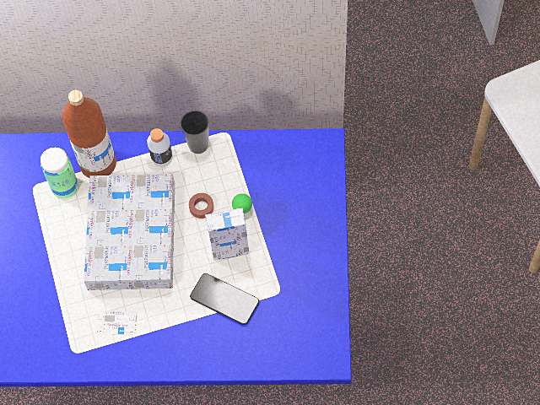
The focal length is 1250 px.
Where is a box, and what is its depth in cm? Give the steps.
Position in the image: (228, 234)
Endpoints: (209, 237), (246, 230)
Apparent size = sqrt((246 - 209)^2 + (237 - 230)^2) = 38 px
Actual size ≈ 8.1 cm
Distance = focal length * actual size / apparent size = 1250 * 8.1 / 38 = 266.4 cm
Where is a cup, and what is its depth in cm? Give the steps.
Position in the image: (196, 131)
Endpoints: (194, 110), (194, 153)
Apparent size = 153 - 110 = 43 px
Actual size ≈ 10.5 cm
Distance = focal length * actual size / apparent size = 1250 * 10.5 / 43 = 305.2 cm
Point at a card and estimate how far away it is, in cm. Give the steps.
Position in the image: (116, 322)
Endpoints: (98, 322), (136, 323)
Apparent size = sqrt((136 - 98)^2 + (323 - 322)^2) = 38 px
Actual size ≈ 8.5 cm
Distance = focal length * actual size / apparent size = 1250 * 8.5 / 38 = 279.6 cm
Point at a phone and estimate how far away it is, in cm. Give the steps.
Position in the image: (224, 299)
Endpoints: (196, 284), (252, 312)
Apparent size = sqrt((252 - 196)^2 + (312 - 284)^2) = 63 px
Actual size ≈ 14.5 cm
Distance = focal length * actual size / apparent size = 1250 * 14.5 / 63 = 287.7 cm
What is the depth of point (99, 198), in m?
2.883
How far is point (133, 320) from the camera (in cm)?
280.6
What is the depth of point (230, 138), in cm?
300.2
